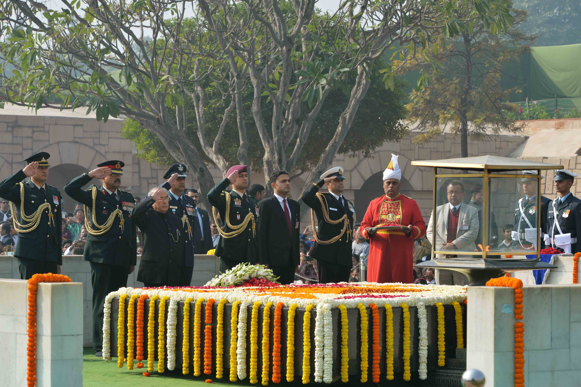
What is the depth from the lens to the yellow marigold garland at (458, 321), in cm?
1295.3
